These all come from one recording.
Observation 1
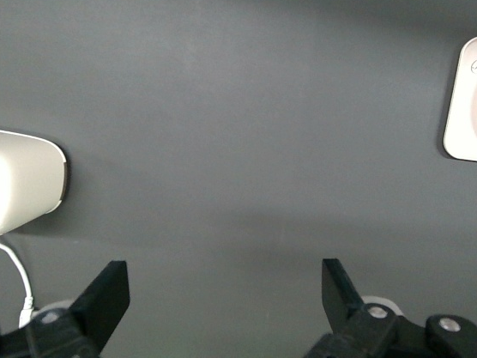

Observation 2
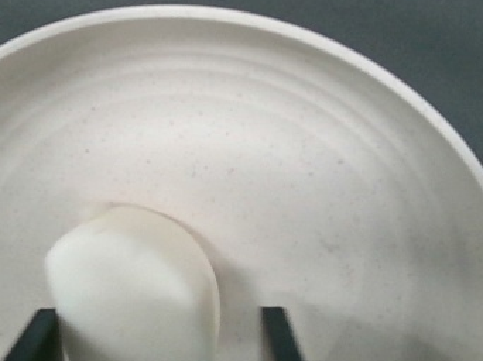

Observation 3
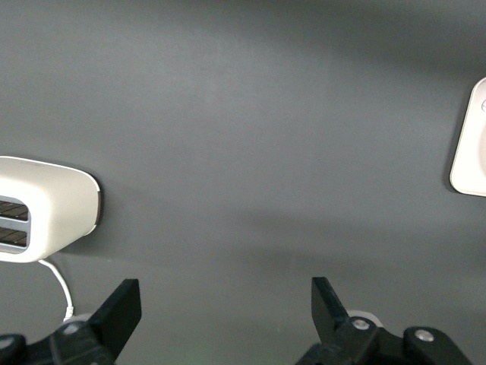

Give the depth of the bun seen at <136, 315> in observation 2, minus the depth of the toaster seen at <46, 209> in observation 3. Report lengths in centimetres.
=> -28.5 centimeters
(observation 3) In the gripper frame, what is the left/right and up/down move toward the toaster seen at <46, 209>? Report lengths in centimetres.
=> 28.6 centimeters to the left; 0.3 centimeters up
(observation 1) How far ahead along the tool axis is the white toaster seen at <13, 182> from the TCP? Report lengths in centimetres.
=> 28.5 centimeters
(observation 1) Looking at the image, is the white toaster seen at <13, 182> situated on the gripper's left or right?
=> left
